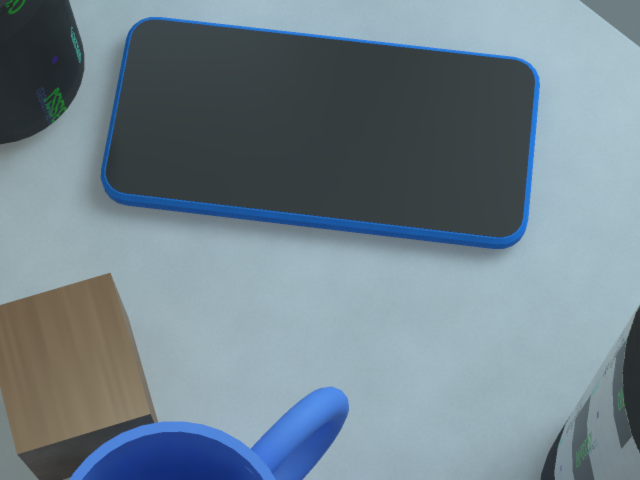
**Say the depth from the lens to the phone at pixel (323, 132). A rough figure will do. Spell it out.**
five hundred fifty millimetres

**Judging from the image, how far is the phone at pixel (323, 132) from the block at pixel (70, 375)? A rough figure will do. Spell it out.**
one hundred thirty-four millimetres

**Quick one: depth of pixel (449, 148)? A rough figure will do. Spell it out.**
five hundred forty-eight millimetres

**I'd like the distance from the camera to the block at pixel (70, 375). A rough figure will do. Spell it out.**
four hundred seventy-eight millimetres

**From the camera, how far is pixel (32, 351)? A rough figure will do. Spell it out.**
four hundred eighty-one millimetres

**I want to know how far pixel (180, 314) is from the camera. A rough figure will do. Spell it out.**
five hundred thirty-six millimetres

